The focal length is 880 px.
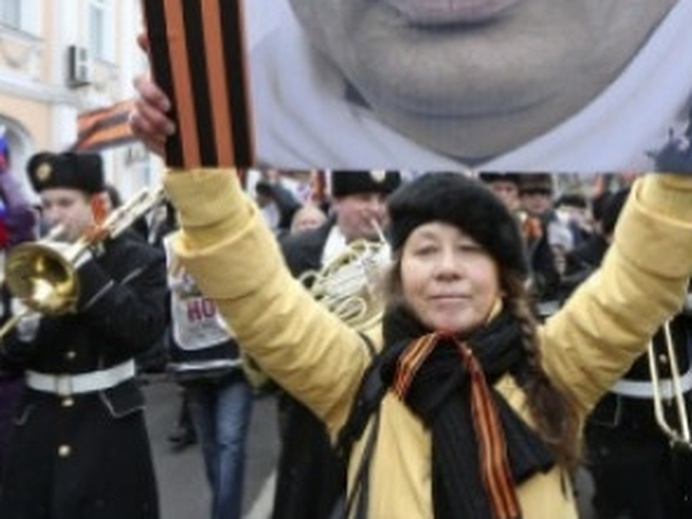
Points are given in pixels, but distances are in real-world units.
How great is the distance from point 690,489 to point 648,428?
1.45 ft

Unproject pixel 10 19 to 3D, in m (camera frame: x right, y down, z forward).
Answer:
(-7.70, -5.57, 20.73)

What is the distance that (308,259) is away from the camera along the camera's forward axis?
4903 mm

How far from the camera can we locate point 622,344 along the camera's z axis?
2.12 metres

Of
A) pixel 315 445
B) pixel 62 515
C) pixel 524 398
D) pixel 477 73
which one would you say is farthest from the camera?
pixel 62 515

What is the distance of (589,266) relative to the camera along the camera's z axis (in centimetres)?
494

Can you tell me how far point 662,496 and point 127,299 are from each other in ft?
7.36

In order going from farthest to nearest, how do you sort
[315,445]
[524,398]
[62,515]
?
[62,515]
[315,445]
[524,398]

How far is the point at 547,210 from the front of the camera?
23.9 ft

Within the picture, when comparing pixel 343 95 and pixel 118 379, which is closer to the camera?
pixel 343 95

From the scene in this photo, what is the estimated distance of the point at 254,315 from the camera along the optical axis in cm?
208

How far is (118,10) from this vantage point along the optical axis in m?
25.3

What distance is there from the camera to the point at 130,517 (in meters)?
3.46

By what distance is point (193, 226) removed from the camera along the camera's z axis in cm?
200

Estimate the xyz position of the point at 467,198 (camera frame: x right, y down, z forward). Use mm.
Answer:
(295, -148, 2091)

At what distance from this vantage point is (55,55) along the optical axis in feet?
72.5

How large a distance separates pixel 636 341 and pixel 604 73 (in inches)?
29.7

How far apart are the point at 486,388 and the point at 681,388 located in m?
2.02

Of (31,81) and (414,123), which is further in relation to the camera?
(31,81)

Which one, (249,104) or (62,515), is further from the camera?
(62,515)

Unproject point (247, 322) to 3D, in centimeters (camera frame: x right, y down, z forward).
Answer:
(-22, 14, 208)

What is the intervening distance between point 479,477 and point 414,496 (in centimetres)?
16

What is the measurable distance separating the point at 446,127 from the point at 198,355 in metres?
3.36
